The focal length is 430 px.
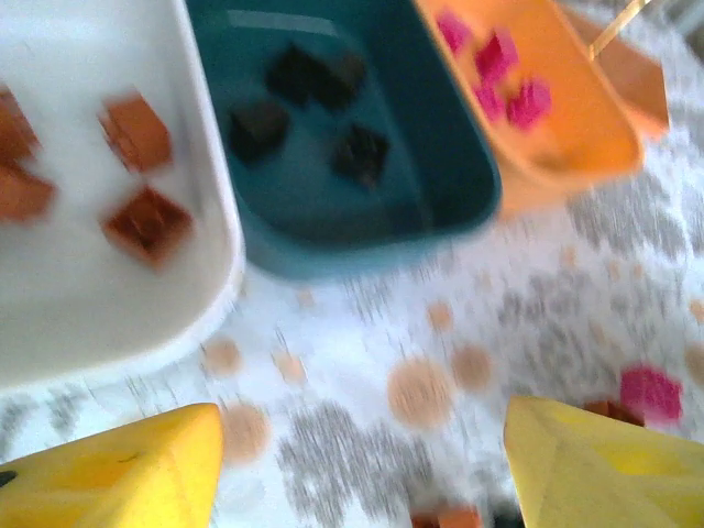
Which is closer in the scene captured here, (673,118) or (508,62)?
(508,62)

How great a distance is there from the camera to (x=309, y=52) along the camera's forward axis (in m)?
0.337

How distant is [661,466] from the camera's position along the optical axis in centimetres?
6.6

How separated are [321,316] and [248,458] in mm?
85

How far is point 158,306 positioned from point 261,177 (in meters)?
0.103

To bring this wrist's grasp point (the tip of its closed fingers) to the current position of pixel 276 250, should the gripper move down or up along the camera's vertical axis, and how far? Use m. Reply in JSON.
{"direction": "up", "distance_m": 0.041}

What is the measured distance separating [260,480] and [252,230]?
0.122 meters

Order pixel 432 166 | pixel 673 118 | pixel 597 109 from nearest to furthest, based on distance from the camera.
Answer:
pixel 432 166, pixel 597 109, pixel 673 118

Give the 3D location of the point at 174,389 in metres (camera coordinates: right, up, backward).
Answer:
(-0.090, -0.062, -0.212)

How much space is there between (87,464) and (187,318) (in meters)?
0.152

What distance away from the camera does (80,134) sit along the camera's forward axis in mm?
244

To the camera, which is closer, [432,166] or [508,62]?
[432,166]

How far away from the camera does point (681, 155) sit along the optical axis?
1.554 ft

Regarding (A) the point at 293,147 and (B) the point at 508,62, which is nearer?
(A) the point at 293,147

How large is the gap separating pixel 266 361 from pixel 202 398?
0.121 ft

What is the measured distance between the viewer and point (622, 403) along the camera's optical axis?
0.275 meters

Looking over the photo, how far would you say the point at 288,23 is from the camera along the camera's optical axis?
0.336 meters

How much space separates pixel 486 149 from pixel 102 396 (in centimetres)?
24.9

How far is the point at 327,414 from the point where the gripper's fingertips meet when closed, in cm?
14.7

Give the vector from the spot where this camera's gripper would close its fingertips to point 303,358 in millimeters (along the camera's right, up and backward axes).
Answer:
(-31, -18, -147)

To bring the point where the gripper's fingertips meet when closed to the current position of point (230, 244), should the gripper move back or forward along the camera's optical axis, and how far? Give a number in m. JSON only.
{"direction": "forward", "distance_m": 0.084}

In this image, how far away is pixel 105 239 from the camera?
22.5 cm

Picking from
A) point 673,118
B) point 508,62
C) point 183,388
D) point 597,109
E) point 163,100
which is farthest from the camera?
point 673,118

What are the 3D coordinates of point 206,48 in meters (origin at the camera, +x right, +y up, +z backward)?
(-0.106, 0.153, -0.301)

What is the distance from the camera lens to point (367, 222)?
0.289 meters

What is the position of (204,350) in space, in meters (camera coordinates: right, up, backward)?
(-0.080, -0.045, -0.225)

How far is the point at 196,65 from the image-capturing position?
21.0cm
